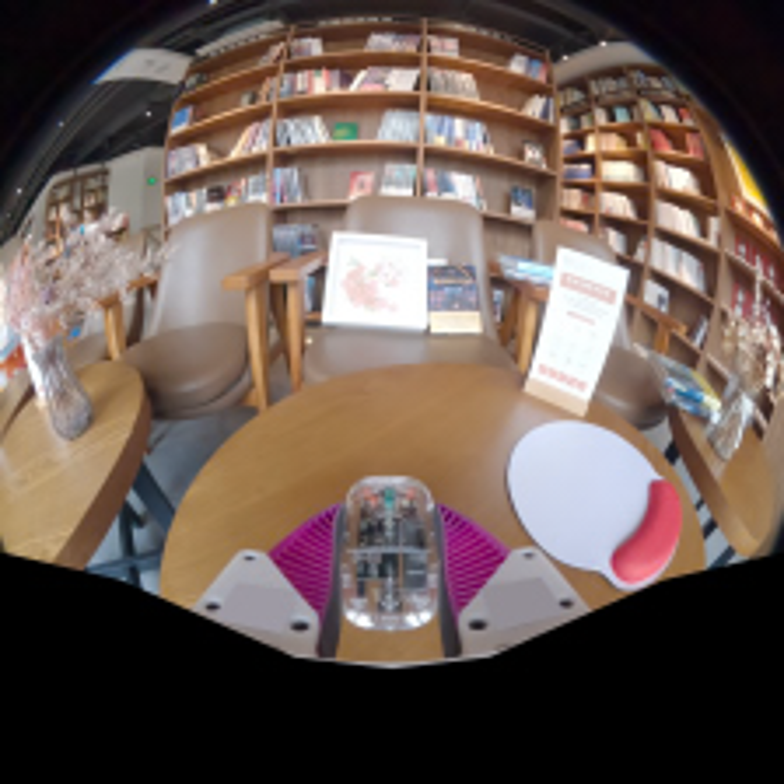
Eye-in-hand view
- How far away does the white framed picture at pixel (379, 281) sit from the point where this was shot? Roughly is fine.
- about 0.86 m
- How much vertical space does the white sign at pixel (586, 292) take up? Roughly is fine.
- about 0.21 m
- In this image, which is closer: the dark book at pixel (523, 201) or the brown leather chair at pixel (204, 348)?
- the brown leather chair
